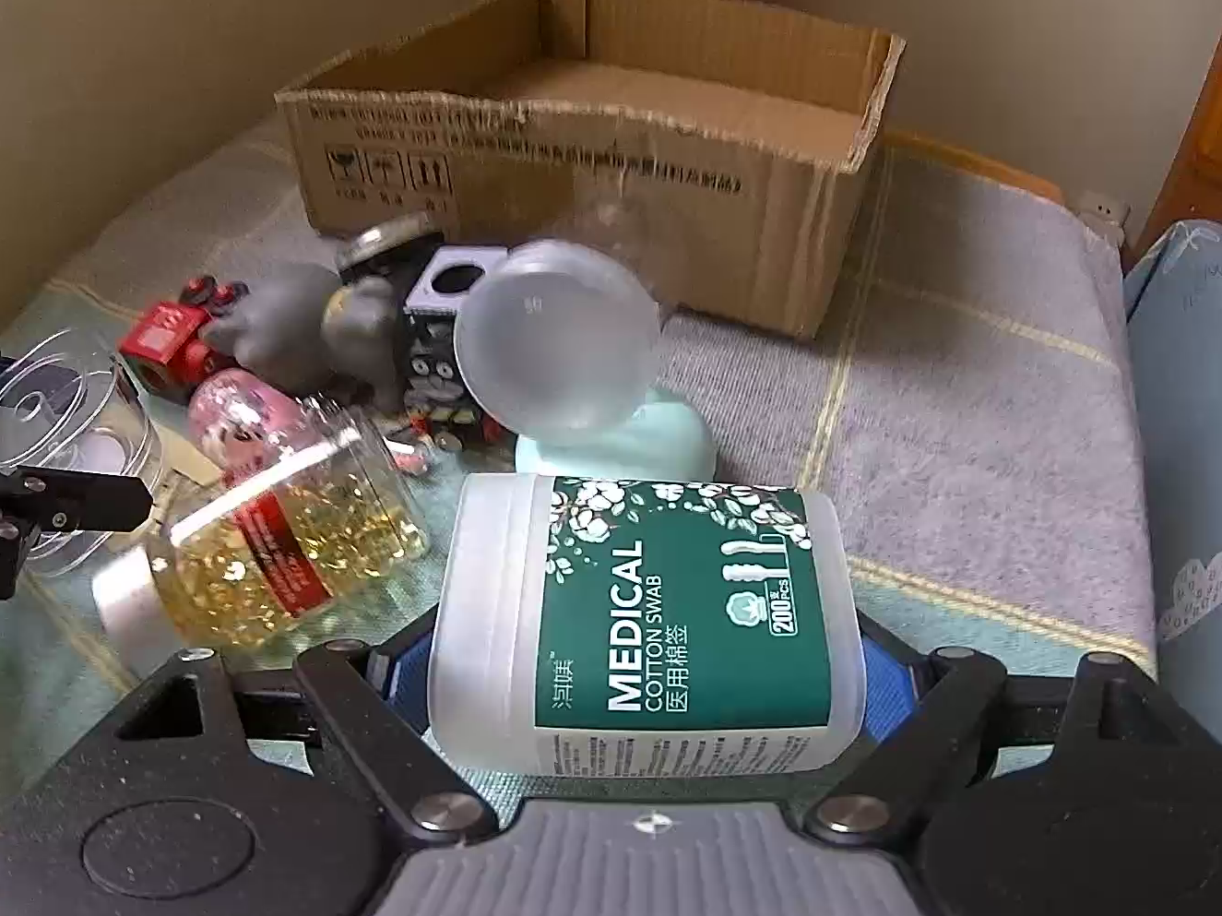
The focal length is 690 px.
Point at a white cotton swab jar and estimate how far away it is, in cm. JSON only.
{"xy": [622, 630], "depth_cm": 10.9}
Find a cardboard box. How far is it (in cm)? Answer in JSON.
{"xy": [734, 114], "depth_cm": 37.9}
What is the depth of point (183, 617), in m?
0.14
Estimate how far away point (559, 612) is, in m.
0.11
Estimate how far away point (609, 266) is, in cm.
16.3
